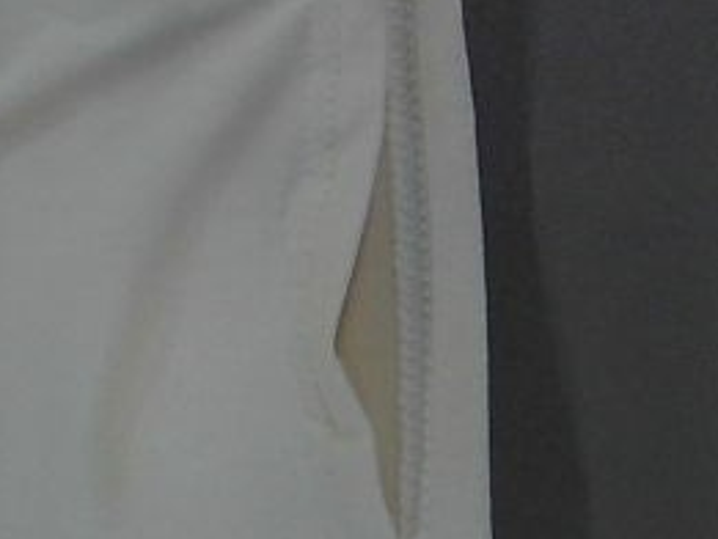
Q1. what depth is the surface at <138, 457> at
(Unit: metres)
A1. ~0.286m

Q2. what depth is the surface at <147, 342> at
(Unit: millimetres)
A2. ~284mm

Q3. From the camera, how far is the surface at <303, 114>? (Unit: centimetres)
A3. ~27.8cm

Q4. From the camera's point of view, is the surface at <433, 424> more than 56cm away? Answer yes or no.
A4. No

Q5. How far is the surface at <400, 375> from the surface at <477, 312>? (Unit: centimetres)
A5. ~2.2cm

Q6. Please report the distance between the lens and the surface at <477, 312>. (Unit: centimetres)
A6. ~27.4cm

